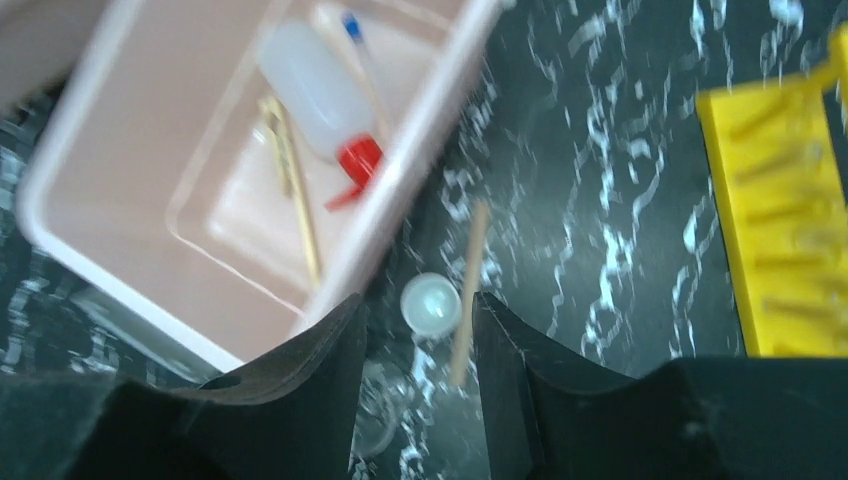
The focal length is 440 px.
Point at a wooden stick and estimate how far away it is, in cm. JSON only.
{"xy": [460, 355], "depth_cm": 35.2}
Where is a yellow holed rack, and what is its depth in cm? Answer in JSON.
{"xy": [764, 120], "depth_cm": 30.8}
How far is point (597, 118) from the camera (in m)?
0.351
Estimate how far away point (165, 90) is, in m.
0.316
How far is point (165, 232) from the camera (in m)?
0.362
